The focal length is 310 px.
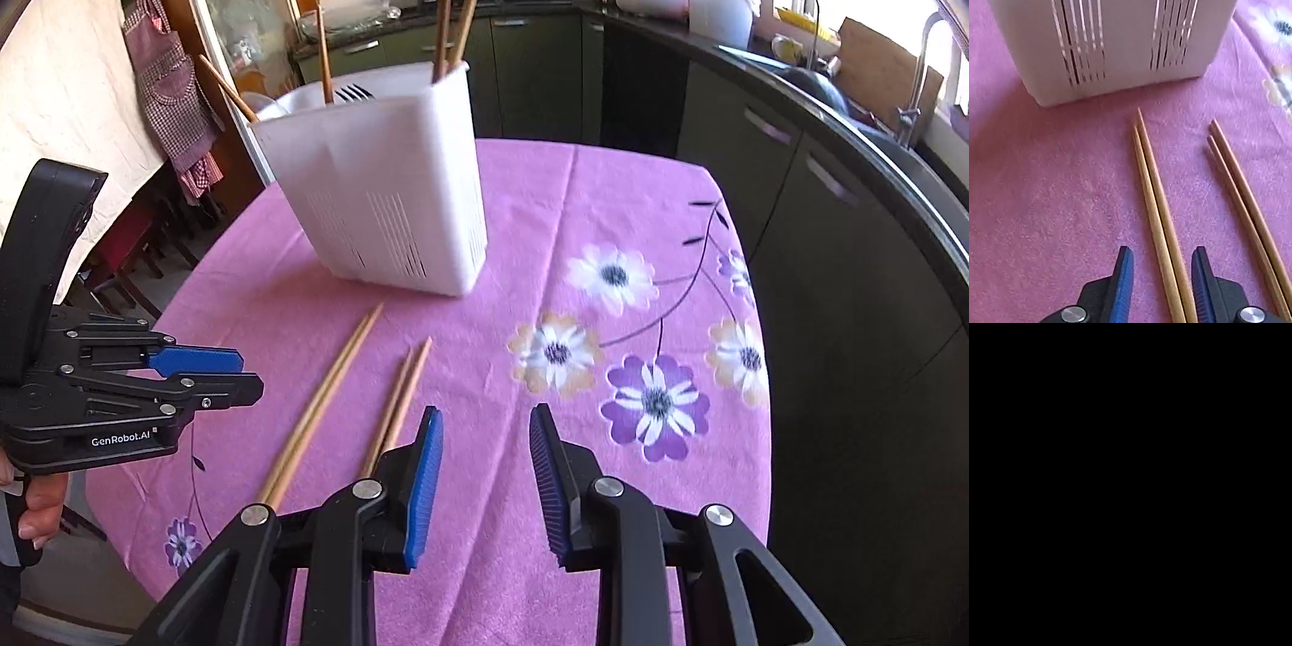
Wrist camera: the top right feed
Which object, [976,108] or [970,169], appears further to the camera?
[976,108]

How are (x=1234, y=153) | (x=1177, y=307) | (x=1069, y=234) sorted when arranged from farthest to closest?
(x=1234, y=153), (x=1069, y=234), (x=1177, y=307)

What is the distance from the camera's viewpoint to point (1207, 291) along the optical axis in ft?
0.287

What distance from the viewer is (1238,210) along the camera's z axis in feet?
0.609

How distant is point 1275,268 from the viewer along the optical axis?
0.553 feet

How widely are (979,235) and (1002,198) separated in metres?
0.029

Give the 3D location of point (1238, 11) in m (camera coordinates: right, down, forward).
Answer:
(0.101, -0.148, 0.264)

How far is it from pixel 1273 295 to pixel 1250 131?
114 millimetres

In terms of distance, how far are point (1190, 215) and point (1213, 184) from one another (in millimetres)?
26

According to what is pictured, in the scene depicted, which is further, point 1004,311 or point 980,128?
point 980,128

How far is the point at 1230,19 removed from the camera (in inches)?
6.76

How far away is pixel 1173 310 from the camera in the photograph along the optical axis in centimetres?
16.0

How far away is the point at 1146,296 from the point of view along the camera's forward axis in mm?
166

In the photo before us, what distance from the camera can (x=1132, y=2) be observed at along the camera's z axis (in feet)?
0.471

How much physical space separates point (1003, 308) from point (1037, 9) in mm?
168

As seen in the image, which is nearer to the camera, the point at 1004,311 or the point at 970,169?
the point at 1004,311

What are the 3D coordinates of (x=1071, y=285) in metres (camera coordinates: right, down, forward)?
(-0.036, 0.072, 0.169)

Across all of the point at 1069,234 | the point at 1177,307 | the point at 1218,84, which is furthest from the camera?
the point at 1218,84

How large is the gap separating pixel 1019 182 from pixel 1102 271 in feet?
0.259

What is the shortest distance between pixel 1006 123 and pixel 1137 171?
0.102 metres

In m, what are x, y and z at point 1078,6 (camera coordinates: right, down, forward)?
(-0.027, -0.077, 0.138)

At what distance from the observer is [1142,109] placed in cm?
21.7

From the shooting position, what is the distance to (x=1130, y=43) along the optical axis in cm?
17.5
